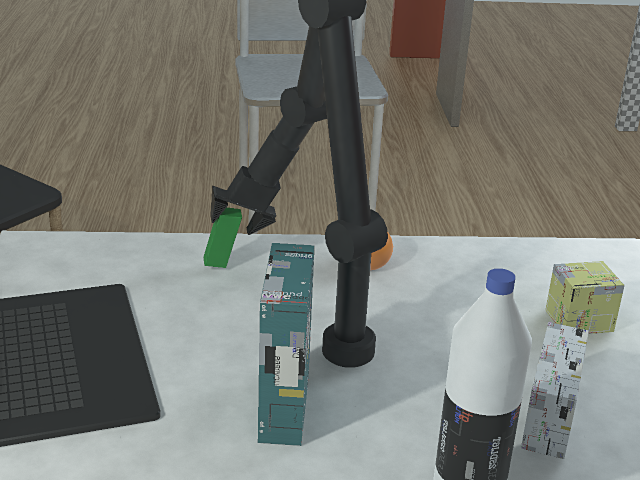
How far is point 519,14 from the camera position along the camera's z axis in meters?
5.507

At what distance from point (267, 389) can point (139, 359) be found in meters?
0.258

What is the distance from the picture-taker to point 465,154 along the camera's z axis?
3.719 meters

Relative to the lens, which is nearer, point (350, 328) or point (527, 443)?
point (527, 443)

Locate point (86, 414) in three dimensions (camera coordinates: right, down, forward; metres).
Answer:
(-0.307, 0.229, 1.276)

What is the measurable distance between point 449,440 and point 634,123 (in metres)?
3.155

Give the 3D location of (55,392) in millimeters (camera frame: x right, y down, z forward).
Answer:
(-358, 206, 1312)

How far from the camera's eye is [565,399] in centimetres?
121.5

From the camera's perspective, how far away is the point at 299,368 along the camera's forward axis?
1.198m

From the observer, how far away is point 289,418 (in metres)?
1.236

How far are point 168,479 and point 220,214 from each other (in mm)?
490

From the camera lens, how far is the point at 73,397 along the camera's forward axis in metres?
1.304

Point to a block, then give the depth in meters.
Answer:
(222, 238), 1.585 meters

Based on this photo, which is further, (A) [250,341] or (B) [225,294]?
(B) [225,294]

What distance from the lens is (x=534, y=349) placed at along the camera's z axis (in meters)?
1.473

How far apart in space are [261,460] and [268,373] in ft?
0.385

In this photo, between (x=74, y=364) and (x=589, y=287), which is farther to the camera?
(x=589, y=287)

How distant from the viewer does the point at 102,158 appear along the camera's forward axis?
354.3cm
